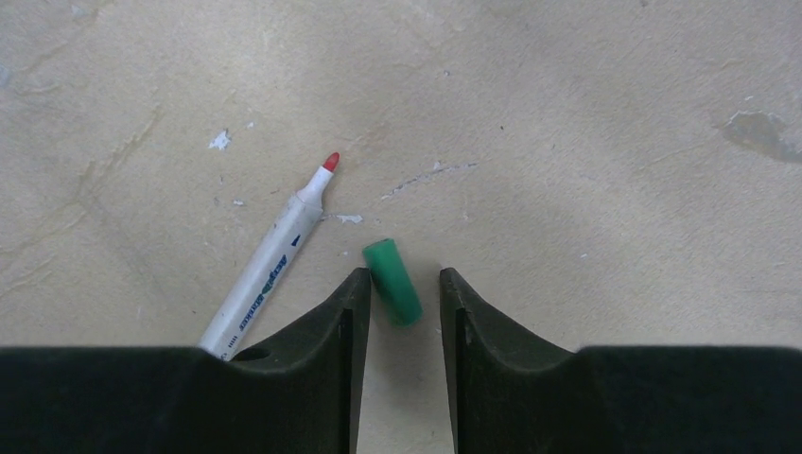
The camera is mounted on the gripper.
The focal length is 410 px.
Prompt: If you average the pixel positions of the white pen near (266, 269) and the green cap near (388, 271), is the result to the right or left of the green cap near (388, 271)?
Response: left

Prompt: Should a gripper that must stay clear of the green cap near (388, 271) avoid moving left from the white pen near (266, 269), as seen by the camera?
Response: no

